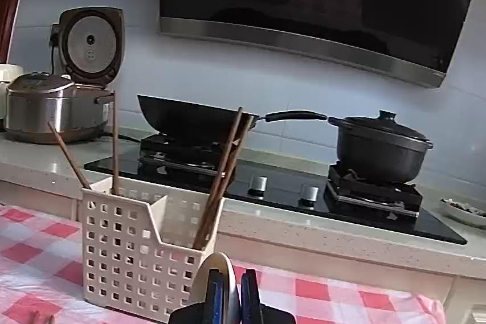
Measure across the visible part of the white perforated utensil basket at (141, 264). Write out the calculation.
Real size ≈ 15.9 cm
Opposite edges: (128, 311), (155, 184)
Size in pixels = √((155 - 128)² + (311 - 184)²) = 130 px
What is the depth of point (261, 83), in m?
1.089
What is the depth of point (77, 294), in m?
0.413
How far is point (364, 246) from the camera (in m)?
0.546
